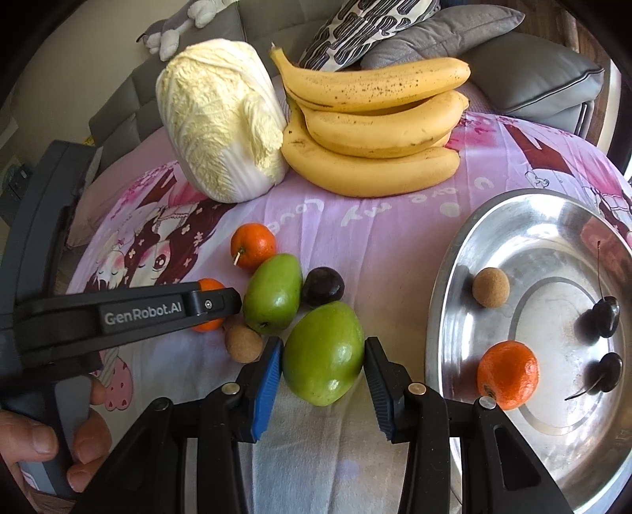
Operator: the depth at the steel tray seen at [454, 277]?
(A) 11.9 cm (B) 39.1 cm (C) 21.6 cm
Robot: A
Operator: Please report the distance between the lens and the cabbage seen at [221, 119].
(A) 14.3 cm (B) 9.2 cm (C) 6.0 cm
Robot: A
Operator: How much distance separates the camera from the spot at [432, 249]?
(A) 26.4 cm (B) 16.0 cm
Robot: B
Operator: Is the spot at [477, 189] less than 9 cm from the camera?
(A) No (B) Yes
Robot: A
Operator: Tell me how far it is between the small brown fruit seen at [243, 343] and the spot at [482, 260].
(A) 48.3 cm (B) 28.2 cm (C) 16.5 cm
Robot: C
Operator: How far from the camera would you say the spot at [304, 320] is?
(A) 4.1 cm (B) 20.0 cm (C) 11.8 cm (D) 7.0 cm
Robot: C
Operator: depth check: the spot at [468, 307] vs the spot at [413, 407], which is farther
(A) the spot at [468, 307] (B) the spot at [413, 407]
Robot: A
